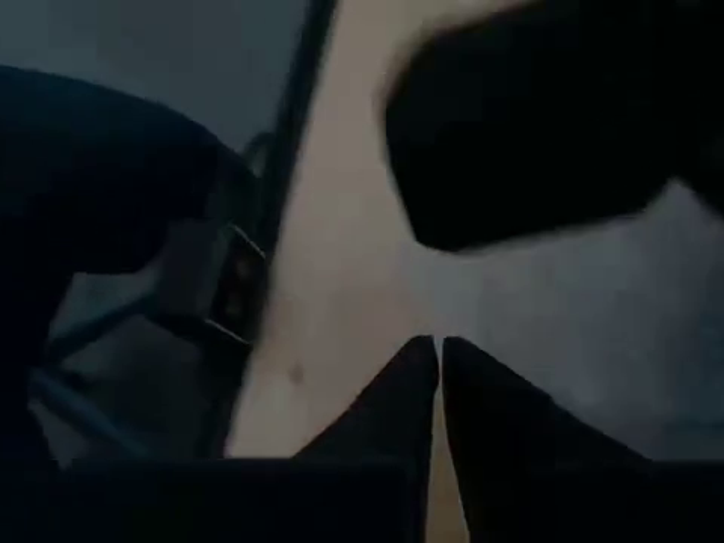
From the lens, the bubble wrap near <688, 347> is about 0.208m away.
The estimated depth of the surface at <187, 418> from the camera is 0.234m.
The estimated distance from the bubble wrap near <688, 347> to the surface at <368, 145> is 0.189m.
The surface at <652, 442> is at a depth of 0.195m.
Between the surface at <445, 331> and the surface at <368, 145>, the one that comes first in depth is the surface at <445, 331>.
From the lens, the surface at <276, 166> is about 0.276m away.
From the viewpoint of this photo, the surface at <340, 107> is 0.291m away.
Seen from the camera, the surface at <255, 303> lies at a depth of 0.223m.
